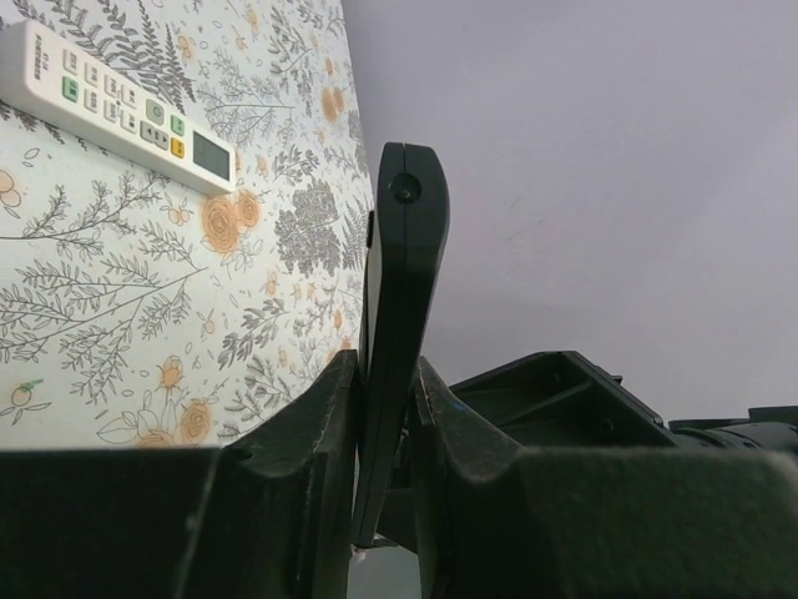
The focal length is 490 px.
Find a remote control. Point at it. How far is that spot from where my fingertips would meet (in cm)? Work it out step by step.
Where the fingertips would meet: at (384, 363), depth ≈ 14.9 cm
Remote control: at (54, 81), depth ≈ 21.7 cm
Forward = object depth − fingertip depth = 21.7 − 14.9 = 6.8 cm
Right of the fingertips ≈ -14.9 cm
Down from the fingertips ≈ -11.8 cm
Distance = √(forward² + right² + down²) = √(6.8² + (-14.9)² + (-11.8)²) = 20.2 cm
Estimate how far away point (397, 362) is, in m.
0.098
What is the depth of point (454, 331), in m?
0.779
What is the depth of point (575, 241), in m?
0.696
